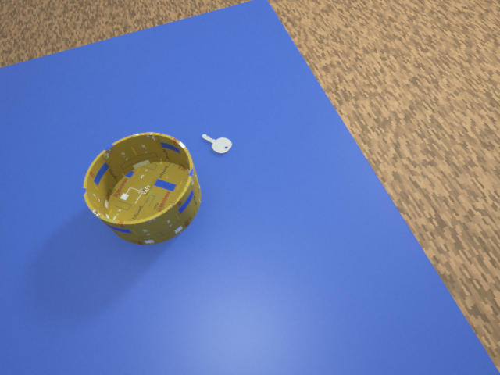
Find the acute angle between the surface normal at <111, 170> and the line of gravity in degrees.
87 deg
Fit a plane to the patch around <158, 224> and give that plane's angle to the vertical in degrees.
2 deg
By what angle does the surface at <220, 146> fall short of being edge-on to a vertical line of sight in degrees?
90 deg
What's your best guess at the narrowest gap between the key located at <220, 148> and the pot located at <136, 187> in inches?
1.6 inches
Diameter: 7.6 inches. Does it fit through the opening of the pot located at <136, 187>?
no
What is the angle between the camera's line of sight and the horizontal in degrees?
57 deg
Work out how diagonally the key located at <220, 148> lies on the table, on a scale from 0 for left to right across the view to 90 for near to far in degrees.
36 deg
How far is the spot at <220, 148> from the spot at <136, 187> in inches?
4.4 inches
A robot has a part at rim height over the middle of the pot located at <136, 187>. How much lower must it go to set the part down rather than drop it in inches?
1.9 inches
